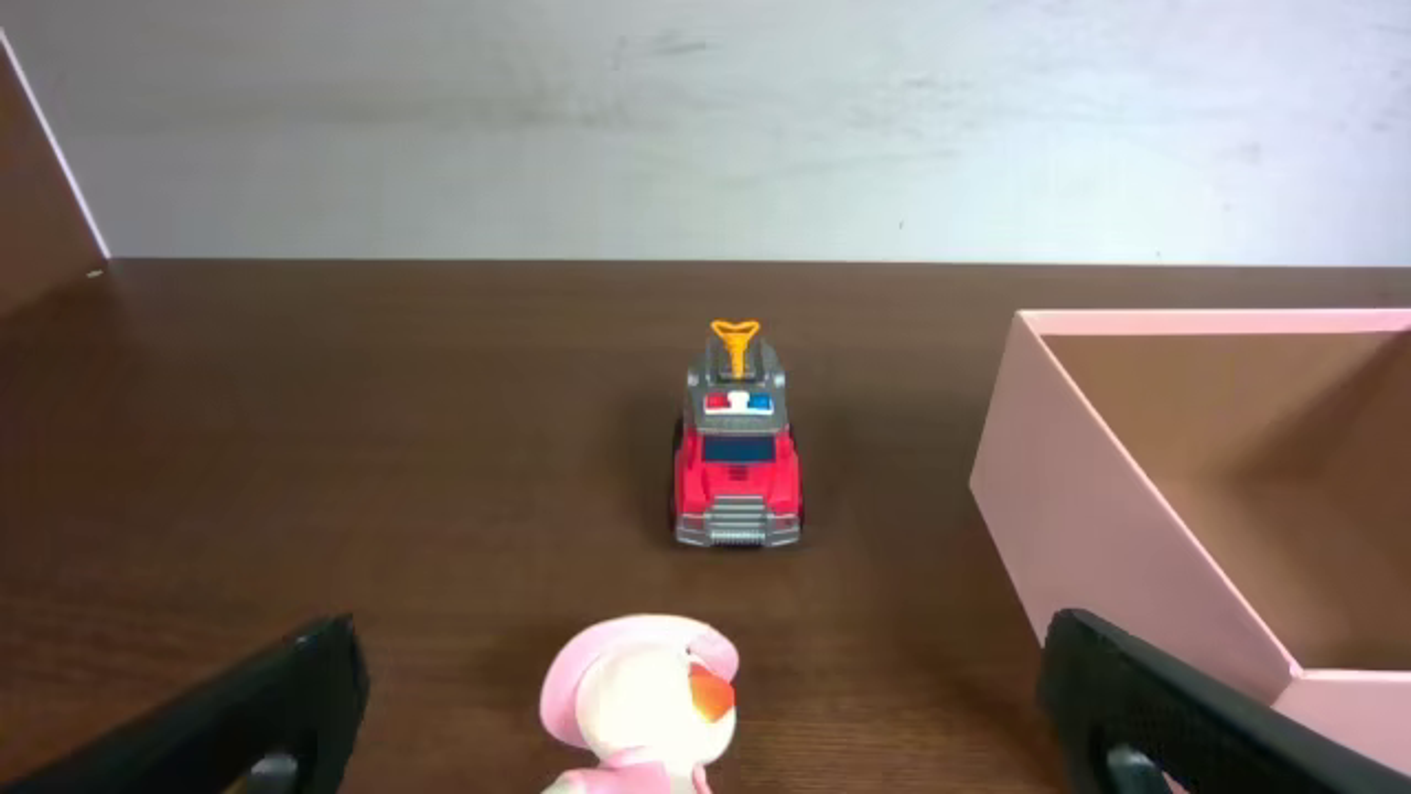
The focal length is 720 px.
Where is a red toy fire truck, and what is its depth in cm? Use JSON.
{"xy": [737, 488], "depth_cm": 32.4}
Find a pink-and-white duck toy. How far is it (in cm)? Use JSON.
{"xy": [640, 693], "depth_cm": 22.9}
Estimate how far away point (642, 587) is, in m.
0.325
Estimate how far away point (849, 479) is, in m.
0.386
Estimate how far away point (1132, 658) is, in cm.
7.7
